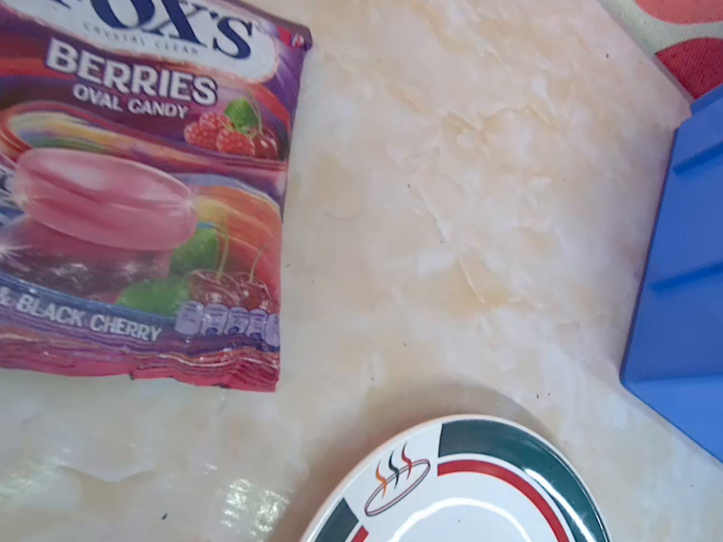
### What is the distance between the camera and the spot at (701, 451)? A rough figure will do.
31 cm

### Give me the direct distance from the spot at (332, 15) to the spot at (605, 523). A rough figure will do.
28 cm

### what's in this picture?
a bag of fox's berries oval candy, a white round dish with a green and red rim, and part of a blue plastic object sit on a cream marbled surface.

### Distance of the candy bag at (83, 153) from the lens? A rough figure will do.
19 cm

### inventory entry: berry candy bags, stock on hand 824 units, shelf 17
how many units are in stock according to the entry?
824 units

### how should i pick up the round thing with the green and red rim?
grip it gently by the rim and keep it level, since it looks like it could chip if dropped.

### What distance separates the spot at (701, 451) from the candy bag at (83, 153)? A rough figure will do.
37 cm

